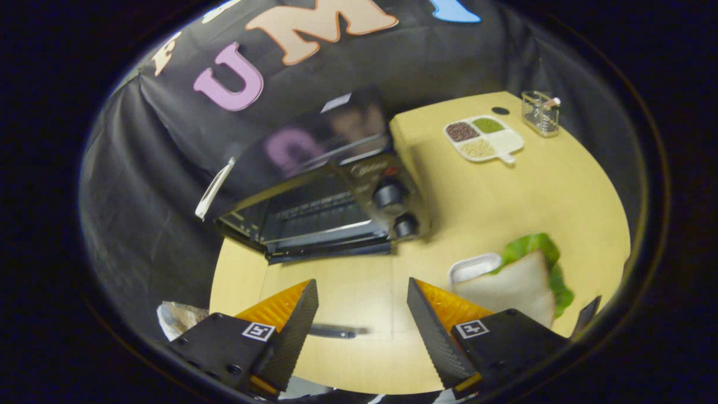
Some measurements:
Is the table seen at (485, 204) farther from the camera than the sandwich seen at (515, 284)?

Yes.

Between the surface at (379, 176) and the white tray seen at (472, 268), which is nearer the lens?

The surface at (379, 176) is nearer.

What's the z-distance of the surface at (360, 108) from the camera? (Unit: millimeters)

221 mm.

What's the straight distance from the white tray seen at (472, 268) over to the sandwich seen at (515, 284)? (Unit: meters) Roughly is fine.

Approximately 0.07 m.

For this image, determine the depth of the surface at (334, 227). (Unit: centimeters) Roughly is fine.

That's 33 cm.

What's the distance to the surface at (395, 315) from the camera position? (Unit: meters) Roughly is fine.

That's 0.23 m.

